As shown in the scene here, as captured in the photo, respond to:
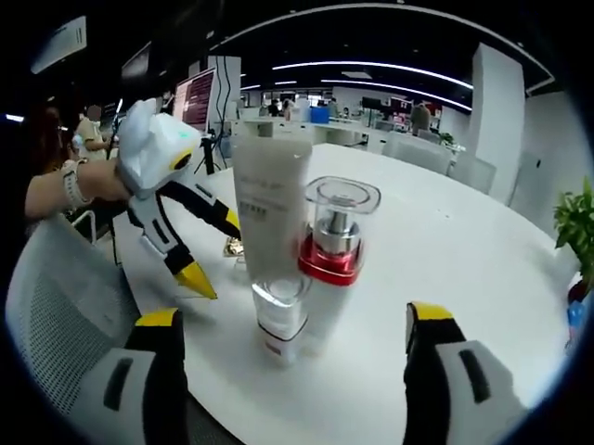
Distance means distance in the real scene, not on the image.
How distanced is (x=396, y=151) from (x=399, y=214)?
2.995ft

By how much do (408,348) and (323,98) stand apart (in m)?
5.931

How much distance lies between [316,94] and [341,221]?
592.7 centimetres

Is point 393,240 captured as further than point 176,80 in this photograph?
No

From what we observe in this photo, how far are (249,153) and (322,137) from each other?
289.5cm

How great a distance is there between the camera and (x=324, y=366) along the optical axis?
0.152 m

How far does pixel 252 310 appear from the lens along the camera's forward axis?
20.9 cm

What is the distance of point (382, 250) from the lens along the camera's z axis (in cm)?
30.4

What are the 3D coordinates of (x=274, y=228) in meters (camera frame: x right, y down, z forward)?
(-0.012, 0.004, 0.118)

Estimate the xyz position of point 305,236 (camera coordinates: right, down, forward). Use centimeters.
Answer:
(0.7, 0.9, 11.7)

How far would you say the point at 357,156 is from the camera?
2.907ft

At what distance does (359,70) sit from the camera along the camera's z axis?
3789 millimetres

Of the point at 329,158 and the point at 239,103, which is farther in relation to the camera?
the point at 239,103

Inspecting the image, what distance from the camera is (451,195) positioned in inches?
21.90

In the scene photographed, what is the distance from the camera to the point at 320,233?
102mm

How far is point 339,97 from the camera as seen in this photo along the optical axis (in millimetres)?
4679

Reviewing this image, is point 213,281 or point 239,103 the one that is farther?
point 239,103

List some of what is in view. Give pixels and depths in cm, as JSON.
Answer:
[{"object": "upright tube", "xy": [269, 222], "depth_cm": 11.8}]
